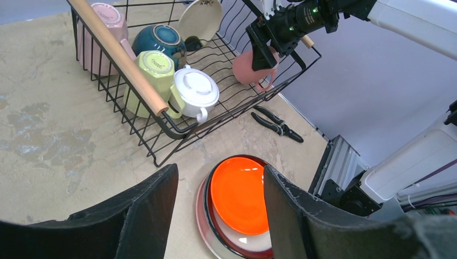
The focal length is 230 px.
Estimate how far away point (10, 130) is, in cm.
36.0
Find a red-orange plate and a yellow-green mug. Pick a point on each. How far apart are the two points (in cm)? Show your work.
Red-orange plate: pixel (237, 181), depth ≈ 46.5 cm
Yellow-green mug: pixel (154, 64), depth ≈ 38.4 cm
Difference across the image ≈ 25.2 cm
Depth difference = 46.5 - 38.4 = 8.1 cm
Straight-line distance = √(difference across the image² + depth difference²) = √(25.2² + 8.1²) = 26.5 cm
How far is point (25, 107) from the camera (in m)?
0.38
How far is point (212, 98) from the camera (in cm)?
49.2
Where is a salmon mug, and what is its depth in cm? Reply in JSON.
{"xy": [248, 76], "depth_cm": 59.5}
